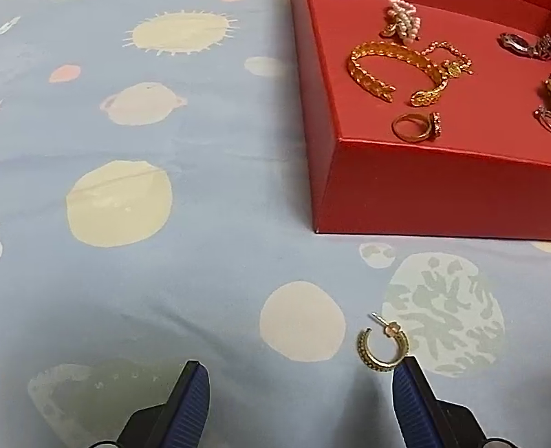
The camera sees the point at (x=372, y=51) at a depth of 10in.
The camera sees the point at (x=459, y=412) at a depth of 3in.
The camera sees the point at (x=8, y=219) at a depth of 6in.
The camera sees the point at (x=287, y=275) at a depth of 6in.
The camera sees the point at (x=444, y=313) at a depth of 6in.
